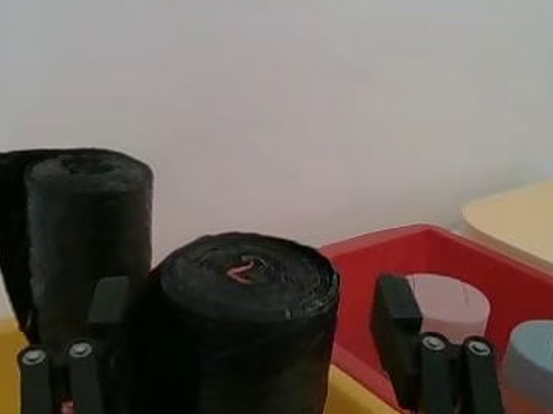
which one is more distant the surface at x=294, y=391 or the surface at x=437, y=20 surface at x=437, y=20
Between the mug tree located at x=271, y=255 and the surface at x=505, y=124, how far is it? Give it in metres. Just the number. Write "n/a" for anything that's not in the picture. n/a
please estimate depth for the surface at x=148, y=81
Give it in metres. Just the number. 0.394
